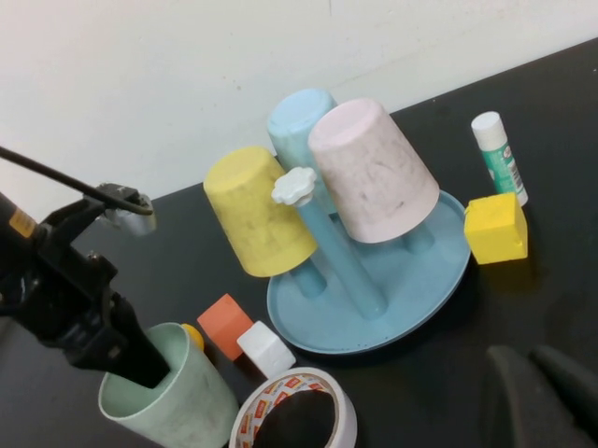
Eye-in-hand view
Input: Tell me how far it is between point (405, 246) and the cup at (169, 400).
Output: around 20.4 cm
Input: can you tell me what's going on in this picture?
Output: a black gripper is at a pale green cup on a dark table, next to a blue rack holding yellow, blue and pink cups, with some small blocks, a roll of tape and a glue stick around it.
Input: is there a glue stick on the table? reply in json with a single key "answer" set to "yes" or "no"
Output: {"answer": "yes"}
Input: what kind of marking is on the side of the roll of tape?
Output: red printed lettering
